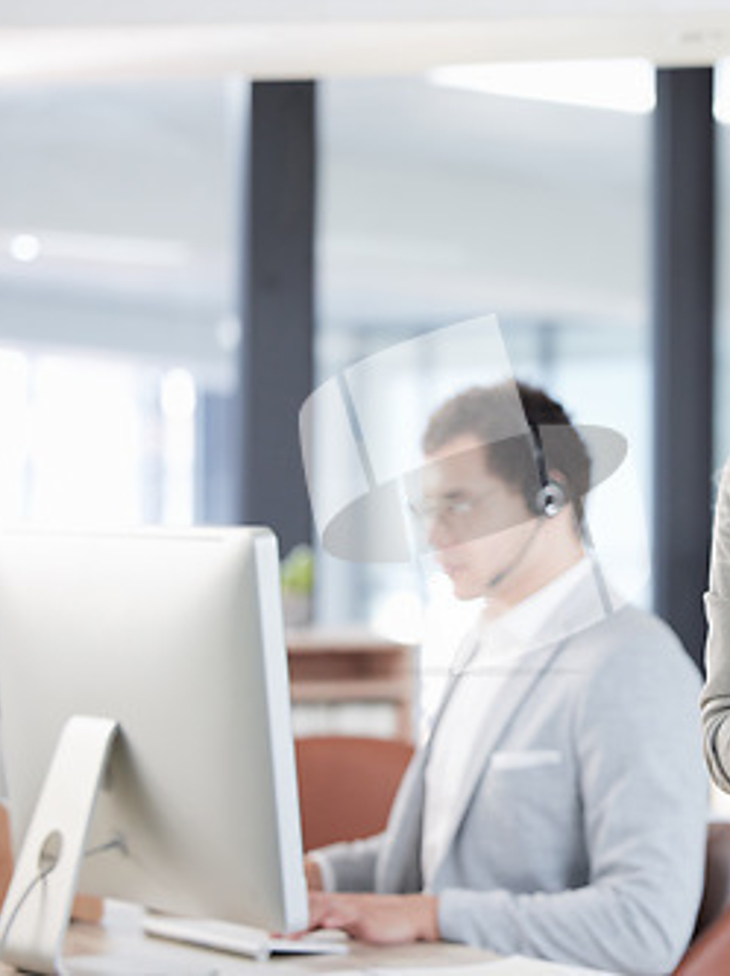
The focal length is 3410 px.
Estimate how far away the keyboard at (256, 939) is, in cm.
346.3
